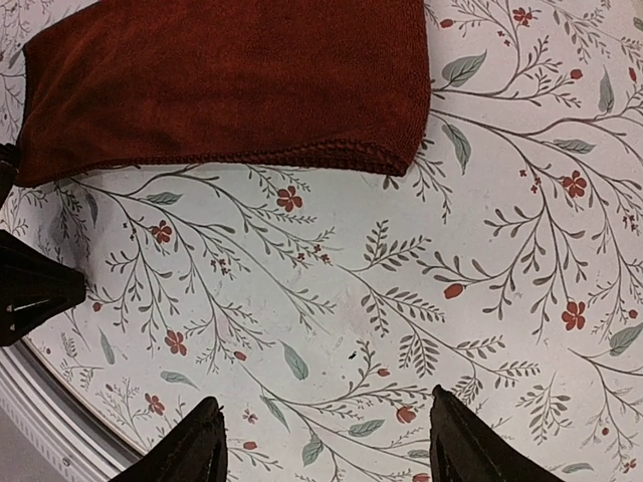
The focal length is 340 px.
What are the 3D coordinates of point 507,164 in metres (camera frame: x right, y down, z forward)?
(0.099, -0.040, 0.162)

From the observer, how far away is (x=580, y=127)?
5.97 inches

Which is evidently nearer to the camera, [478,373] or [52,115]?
[478,373]

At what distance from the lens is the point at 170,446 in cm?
6.4

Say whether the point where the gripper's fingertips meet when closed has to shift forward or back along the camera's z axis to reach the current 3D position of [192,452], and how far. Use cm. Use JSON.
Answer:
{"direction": "back", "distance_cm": 2.4}

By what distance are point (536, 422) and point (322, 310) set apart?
0.156m

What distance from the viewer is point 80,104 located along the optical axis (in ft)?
0.644

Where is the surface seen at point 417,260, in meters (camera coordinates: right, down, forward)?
(0.050, 0.011, 0.175)

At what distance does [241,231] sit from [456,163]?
125 mm

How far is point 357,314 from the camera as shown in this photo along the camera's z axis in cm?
18.3

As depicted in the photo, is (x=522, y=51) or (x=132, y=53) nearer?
(x=522, y=51)

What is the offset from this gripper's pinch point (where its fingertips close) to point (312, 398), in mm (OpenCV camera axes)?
(-7, 44, 98)

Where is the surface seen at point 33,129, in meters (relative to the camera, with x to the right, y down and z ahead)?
(-0.236, -0.090, 0.200)

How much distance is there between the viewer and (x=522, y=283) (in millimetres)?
165

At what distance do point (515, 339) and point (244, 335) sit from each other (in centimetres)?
15.9

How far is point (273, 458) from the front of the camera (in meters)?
0.200

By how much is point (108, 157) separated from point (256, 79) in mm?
115

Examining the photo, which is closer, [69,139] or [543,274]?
[543,274]

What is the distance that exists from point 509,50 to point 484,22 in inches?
0.88

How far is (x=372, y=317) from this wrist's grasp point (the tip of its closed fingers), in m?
0.092

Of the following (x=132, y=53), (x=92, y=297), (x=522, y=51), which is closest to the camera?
(x=522, y=51)

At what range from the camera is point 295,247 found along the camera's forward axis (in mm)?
187

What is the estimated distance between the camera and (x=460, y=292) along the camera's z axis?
0.172 meters

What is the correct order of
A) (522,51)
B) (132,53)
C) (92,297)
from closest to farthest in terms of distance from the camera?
(522,51), (132,53), (92,297)

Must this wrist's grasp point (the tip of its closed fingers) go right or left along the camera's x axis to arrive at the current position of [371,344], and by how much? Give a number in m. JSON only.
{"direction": "right", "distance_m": 0.025}

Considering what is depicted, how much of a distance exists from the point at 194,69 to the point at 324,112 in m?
0.088

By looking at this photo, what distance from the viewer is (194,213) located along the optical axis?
0.649 ft
